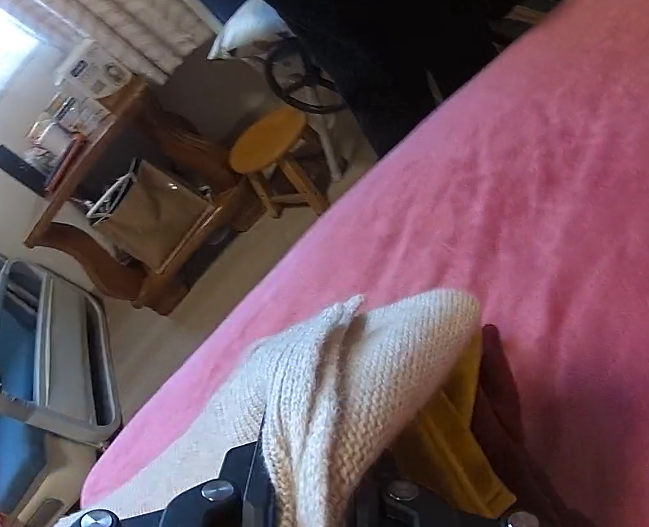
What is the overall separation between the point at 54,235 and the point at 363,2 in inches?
37.63

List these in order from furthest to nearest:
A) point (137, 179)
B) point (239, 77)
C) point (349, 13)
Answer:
point (239, 77) → point (137, 179) → point (349, 13)

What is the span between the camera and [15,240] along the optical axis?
124.7 cm

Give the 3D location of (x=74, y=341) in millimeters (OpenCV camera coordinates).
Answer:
(-884, 258, 1182)

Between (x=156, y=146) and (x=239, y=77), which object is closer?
(x=156, y=146)

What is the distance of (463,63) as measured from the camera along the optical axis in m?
0.538

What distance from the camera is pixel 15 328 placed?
105.9 cm

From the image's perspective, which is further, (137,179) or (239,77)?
(239,77)

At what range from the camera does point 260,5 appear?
638mm

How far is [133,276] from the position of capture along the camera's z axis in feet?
3.659

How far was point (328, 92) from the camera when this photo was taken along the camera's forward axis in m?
0.787

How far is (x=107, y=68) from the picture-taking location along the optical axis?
901 mm

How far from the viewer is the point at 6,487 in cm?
73.8

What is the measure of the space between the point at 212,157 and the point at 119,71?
394mm

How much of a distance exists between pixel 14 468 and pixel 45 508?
212mm

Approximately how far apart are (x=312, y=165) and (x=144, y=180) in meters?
0.463

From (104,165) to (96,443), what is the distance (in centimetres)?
84.6

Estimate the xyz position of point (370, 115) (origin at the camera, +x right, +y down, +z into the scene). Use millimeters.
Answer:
(73, -235, 592)

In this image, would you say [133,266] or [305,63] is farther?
[133,266]

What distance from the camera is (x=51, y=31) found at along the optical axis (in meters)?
0.820

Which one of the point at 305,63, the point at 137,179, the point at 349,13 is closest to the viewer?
the point at 349,13

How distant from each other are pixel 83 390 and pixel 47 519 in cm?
49.5

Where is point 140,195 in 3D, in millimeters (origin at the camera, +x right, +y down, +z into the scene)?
(-487, -191, 966)
